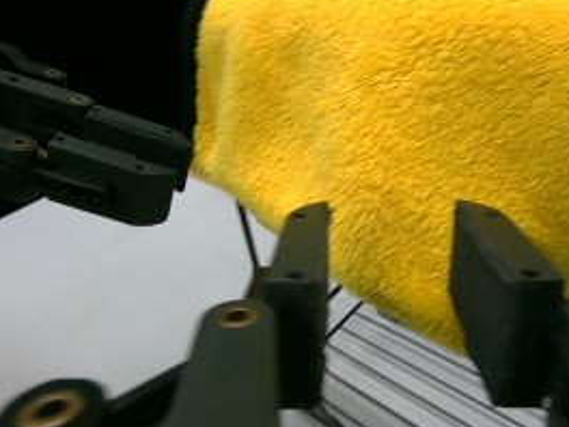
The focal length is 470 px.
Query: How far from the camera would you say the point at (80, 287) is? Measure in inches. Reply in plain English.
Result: Relative to the camera, the point at (80, 287) sits at a depth of 19.7in.
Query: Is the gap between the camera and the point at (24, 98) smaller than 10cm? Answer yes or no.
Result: no
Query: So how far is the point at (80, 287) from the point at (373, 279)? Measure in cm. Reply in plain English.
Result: A straight line from the point at (80, 287) to the point at (373, 279) would be 42.9cm long.
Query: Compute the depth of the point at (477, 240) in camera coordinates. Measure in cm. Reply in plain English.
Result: The point at (477, 240) appears at a camera distance of 8.0cm.
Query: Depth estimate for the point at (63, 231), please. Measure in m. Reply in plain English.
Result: In camera coordinates, the point at (63, 231) has a depth of 0.597m.
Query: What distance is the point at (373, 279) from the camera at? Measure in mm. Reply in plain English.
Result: The point at (373, 279) lies at roughly 141mm from the camera.
